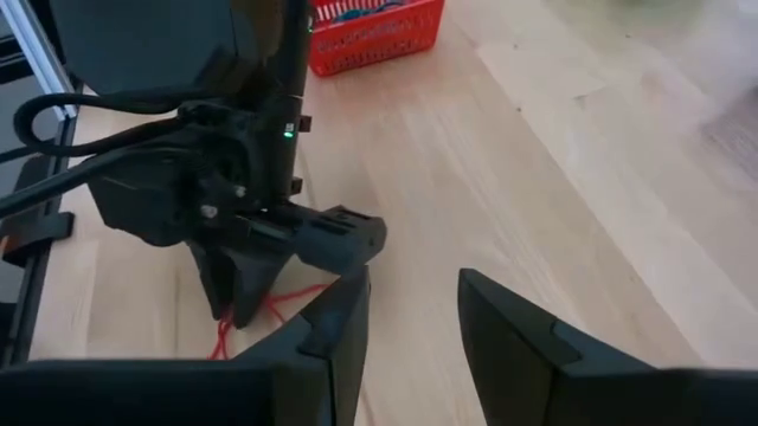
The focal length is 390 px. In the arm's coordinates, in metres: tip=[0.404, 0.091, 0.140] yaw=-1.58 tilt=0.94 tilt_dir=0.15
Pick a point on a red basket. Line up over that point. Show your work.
Red basket: pixel (393, 33)
Spot straight below the gripper: (451, 372)
Error right in the image ≈ -0.023 m
Error up in the image ≈ 0.292 m
Image right, in the arm's axes = (cos(yaw), sin(yaw)) = (cos(-1.58), sin(-1.58)) = (-0.009, -1.000)
Image up, in the arm's axes = (-sin(yaw), cos(yaw)) = (1.000, -0.009)
Move = error right × image right + error up × image up = -0.023 × (-0.009, -1.000) + 0.292 × (1.000, -0.009) = (0.292, 0.020) m
New position = tip + move = (0.404, 0.091) + (0.292, 0.020) = (0.696, 0.111) m
Length of the move = √(0.292² + 0.020²) = 0.293 m
Lined up to begin with (within 0.02 m)? 0.293 ≥ 0.02, so no
